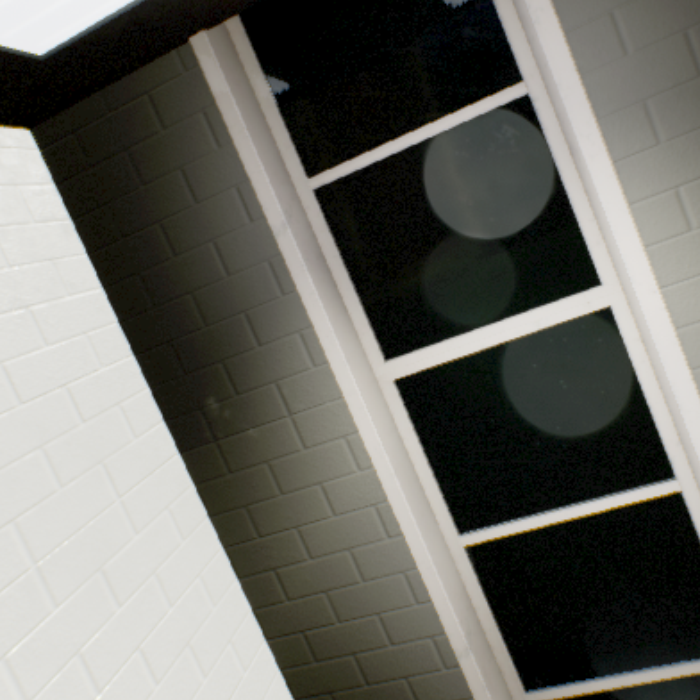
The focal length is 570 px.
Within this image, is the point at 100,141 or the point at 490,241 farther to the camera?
the point at 100,141

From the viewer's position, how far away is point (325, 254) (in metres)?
2.53

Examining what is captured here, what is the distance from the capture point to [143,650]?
243cm

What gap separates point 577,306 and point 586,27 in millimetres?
1063

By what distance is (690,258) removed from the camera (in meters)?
1.92

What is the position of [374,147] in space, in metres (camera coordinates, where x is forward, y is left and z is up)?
(2.35, -0.11, 0.87)

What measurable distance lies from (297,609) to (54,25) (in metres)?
2.58

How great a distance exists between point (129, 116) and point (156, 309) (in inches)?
33.1

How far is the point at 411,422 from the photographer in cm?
267

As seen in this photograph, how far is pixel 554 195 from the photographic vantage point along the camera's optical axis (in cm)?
218

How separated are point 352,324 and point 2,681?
5.27ft

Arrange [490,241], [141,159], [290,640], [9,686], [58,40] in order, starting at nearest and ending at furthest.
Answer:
[58,40] < [9,686] < [490,241] < [141,159] < [290,640]

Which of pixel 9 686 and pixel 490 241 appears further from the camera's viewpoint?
pixel 490 241

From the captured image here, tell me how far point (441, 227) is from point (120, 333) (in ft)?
5.04

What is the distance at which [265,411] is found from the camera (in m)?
2.67

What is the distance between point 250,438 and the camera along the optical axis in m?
2.73

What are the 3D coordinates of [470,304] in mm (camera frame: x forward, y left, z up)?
(2420, -530, 207)

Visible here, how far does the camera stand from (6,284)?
2324mm

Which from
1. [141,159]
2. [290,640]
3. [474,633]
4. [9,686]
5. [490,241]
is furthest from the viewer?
[290,640]

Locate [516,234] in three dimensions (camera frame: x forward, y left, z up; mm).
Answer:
(2270, -701, 485)

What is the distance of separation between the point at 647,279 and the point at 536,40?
38.2 inches

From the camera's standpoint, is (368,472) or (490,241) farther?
(368,472)

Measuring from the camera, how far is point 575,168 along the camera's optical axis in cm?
210
